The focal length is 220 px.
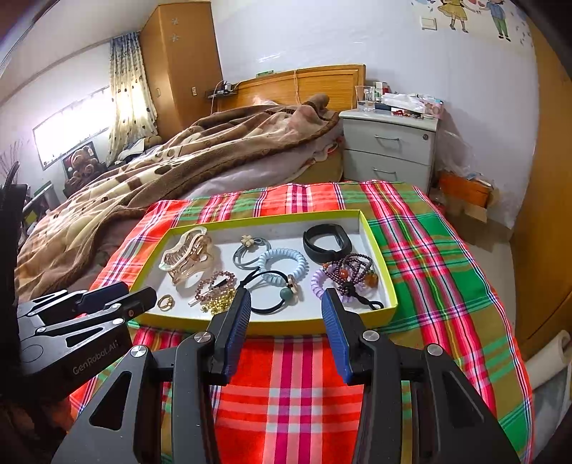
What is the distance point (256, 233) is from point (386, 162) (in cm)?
73.0

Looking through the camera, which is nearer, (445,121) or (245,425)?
(245,425)

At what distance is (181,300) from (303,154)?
683mm

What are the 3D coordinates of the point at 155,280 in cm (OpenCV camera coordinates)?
(-17.3, 5.5, 25.6)

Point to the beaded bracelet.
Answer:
[352,273]

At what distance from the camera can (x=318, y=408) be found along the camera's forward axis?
0.435 ft

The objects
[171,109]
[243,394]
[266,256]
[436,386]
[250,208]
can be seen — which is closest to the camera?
[436,386]

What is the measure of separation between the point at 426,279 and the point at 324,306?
6.64 inches

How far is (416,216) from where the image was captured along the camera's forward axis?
0.975ft

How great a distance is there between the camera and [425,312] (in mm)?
178

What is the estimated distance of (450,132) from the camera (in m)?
0.73

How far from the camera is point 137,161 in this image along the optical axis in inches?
44.52

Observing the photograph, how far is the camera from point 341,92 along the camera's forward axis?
1.04m

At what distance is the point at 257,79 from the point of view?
1395 mm

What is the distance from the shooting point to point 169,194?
1.807 ft

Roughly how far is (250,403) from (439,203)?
1.08 meters

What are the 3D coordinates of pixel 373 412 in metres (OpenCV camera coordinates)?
(0.024, 0.047, 0.042)

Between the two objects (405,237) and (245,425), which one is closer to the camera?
(245,425)
